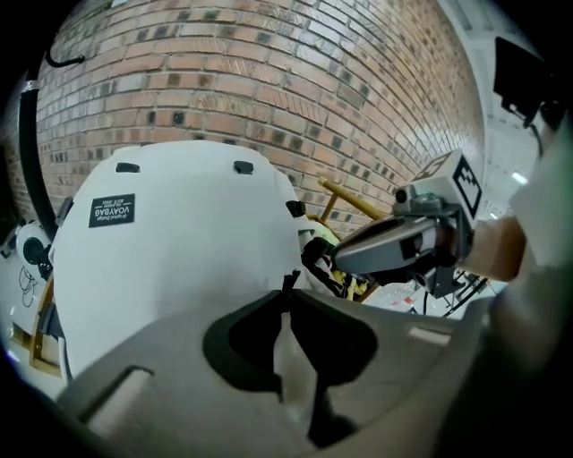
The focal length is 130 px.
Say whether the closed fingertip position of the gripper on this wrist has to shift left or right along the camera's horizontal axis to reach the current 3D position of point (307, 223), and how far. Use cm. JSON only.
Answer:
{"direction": "right", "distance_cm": 3.3}

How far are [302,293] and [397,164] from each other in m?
0.804

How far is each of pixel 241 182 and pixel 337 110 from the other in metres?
0.449

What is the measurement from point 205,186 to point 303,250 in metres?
0.169

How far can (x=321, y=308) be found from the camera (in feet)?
0.225

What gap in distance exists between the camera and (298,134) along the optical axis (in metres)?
0.391

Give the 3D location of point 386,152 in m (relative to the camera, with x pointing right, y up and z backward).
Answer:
(0.460, 0.347, -0.488)

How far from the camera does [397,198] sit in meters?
0.140

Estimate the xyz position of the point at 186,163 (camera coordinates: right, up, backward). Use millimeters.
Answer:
(-132, 86, -145)

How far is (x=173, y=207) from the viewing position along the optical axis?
10.7 centimetres

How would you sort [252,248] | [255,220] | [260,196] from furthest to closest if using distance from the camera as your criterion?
[260,196] → [255,220] → [252,248]

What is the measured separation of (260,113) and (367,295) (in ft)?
1.770

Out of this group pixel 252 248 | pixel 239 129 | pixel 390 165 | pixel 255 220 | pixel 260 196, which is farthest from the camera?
pixel 390 165

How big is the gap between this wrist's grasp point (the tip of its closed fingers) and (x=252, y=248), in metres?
0.063

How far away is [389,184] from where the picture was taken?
1.994ft

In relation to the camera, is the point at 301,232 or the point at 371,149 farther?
the point at 371,149

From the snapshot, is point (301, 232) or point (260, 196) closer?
point (260, 196)

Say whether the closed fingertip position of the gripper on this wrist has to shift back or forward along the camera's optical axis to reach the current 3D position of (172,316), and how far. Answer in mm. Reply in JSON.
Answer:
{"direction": "back", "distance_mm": 38}

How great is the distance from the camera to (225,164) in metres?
0.176

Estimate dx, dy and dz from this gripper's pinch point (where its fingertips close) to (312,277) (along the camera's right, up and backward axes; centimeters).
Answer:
(3.0, -1.7, -7.2)

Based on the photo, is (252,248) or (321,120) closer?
(252,248)

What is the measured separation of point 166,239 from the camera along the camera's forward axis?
9.2 cm

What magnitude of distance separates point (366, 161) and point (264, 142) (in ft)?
1.419

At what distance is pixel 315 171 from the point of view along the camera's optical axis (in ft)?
1.592

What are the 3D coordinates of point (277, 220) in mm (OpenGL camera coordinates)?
(-11, 10, -182)

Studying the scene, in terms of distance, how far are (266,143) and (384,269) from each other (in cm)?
44.6

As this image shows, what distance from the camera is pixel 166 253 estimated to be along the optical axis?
0.087 meters
